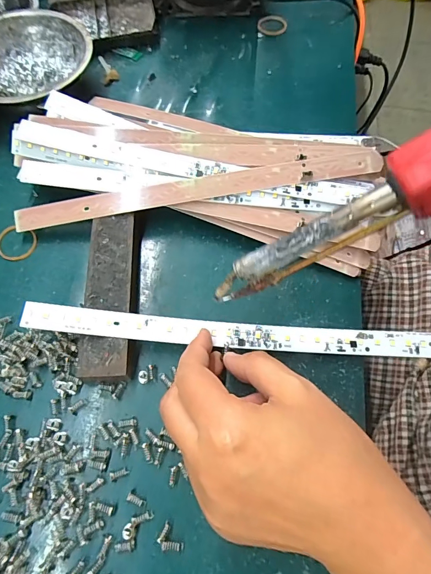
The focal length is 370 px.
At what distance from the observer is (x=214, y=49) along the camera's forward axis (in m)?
0.39

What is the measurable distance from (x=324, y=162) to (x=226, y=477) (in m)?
0.23

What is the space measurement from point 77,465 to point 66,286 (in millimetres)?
125

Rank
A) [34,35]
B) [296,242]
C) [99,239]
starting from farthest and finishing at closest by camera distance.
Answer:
[34,35], [99,239], [296,242]

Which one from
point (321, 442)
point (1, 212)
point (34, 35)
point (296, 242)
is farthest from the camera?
point (34, 35)

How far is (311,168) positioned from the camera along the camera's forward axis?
0.28 metres

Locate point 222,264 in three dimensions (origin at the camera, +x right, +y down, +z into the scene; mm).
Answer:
(5, -18, 287)

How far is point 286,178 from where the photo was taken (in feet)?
0.93

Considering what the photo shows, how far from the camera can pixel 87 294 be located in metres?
0.25

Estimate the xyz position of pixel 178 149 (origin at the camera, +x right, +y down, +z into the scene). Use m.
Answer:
(-0.030, -0.109, 0.290)

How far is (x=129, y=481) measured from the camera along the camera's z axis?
0.22 metres

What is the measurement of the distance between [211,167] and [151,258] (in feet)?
0.28

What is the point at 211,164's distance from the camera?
285 mm

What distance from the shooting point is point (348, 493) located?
160mm

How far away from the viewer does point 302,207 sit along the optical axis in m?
0.28

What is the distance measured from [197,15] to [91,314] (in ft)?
1.25

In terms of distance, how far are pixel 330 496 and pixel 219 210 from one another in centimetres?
19.7

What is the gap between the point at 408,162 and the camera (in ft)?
0.52

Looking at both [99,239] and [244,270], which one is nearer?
[244,270]

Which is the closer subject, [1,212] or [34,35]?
[1,212]

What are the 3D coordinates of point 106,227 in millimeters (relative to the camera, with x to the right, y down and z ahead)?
(-83, -45, 277)

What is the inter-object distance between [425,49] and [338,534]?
1.78 metres

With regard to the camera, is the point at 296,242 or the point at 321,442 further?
the point at 296,242
